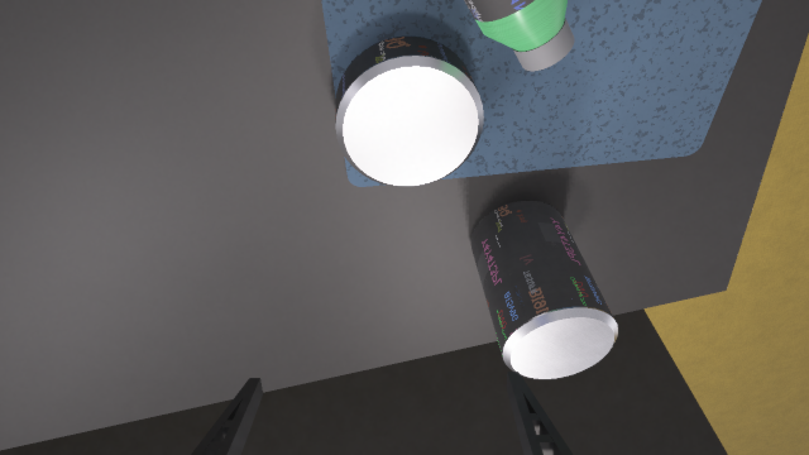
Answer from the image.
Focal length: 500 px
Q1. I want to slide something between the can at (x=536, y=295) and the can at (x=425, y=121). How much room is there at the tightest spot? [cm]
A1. 7.0cm

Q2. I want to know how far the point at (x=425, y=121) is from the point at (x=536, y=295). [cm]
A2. 12.5cm

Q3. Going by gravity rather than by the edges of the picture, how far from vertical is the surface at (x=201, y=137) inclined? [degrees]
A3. 90°

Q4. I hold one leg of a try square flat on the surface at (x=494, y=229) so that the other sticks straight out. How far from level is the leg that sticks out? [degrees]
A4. 0°

